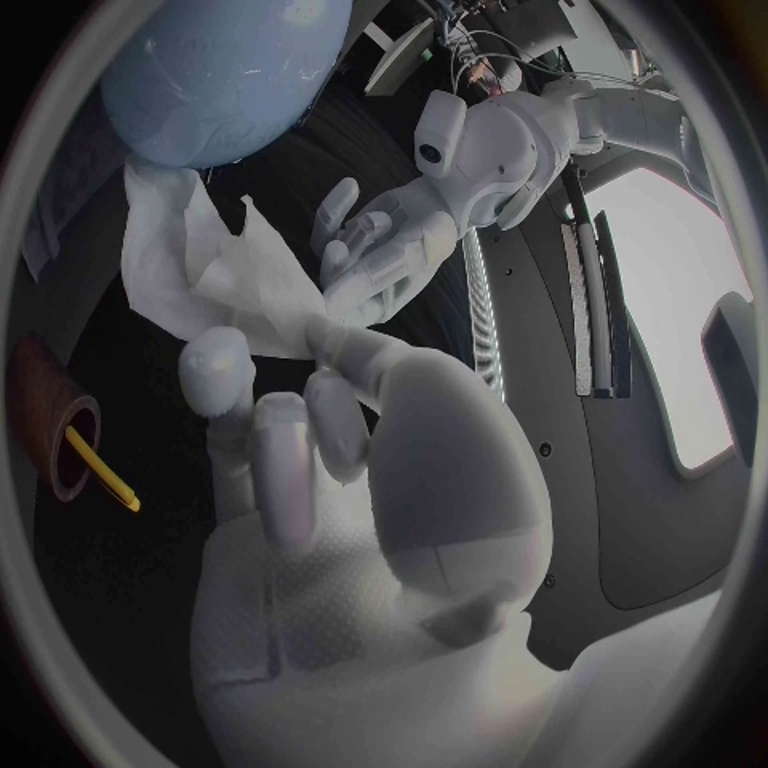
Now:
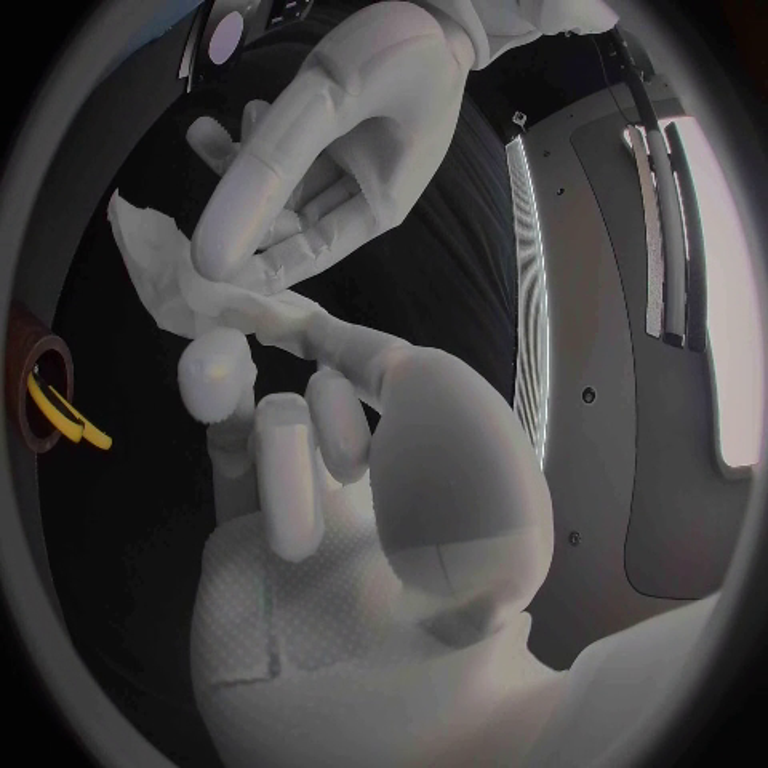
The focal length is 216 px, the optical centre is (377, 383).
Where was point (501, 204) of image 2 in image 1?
[457, 288]
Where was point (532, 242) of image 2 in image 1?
[485, 320]
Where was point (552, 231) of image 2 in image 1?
[503, 308]
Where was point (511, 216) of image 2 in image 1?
[466, 299]
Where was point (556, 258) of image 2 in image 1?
[507, 332]
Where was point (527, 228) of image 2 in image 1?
[480, 308]
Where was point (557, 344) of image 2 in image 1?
[512, 410]
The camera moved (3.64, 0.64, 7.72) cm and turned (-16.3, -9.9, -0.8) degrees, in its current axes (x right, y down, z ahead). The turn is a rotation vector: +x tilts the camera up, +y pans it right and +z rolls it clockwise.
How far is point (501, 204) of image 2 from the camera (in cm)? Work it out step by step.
Match in image 1: (457, 288)
Lens distortion: too large to triangulate
Estimated depth ≈ 134.1 cm
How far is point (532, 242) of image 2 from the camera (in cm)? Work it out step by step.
Match in image 1: (485, 320)
Lens distortion: too large to triangulate
Estimated depth ≈ 133.0 cm
